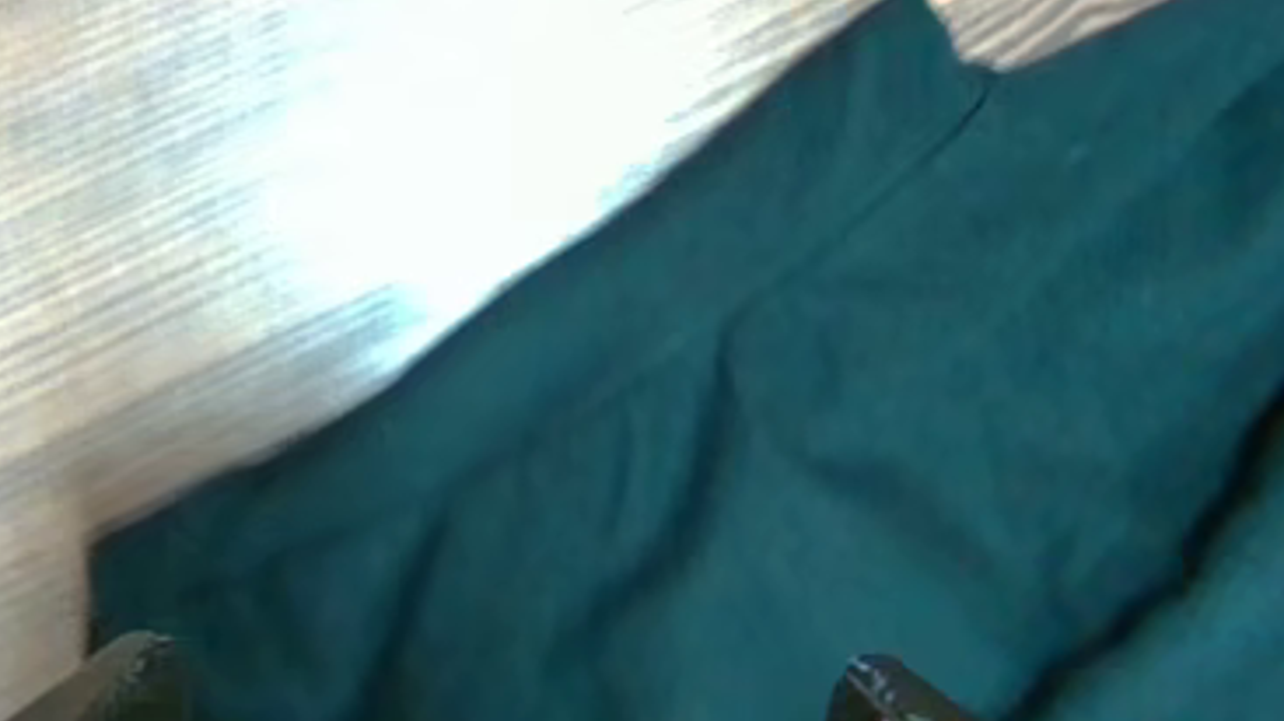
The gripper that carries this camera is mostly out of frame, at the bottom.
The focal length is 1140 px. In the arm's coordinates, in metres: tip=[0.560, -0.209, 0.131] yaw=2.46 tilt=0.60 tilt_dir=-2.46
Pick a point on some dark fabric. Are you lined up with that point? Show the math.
Dark fabric: at (1075, 379)
Going straight down, the gripper lands at: (418, 550)
Gap right in the picture ~ 0.142 m
Gap up in the picture ~ 0.036 m
Picture right, in the arm's axes = (cos(yaw), sin(yaw)) = (cos(2.46), sin(2.46)) = (-0.777, 0.630)
Picture up, in the arm's axes = (-sin(yaw), cos(yaw)) = (-0.630, -0.777)
Move = gap right * picture right + gap up * picture up = 0.142 * (-0.777, 0.630) + 0.036 * (-0.630, -0.777) = (-0.133, 0.061) m
Target = tip + move = (0.560, -0.209) + (-0.133, 0.061) = (0.427, -0.148) m
Distance to move = sqrt((-0.133)**2 + 0.061**2) = 0.146 m
Lined up (within 0.02 m)? 0.146 >= 0.02, so no
